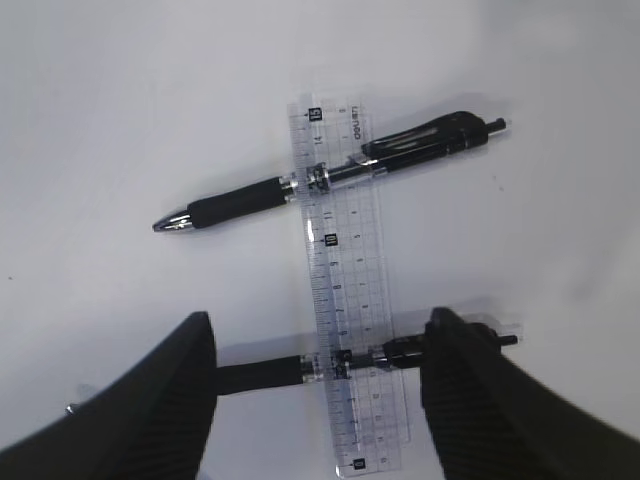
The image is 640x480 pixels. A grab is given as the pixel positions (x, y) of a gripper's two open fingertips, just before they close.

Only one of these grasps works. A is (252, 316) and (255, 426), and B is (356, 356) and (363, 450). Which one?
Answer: A

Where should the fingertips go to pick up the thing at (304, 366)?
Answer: [[293, 415], [298, 308]]

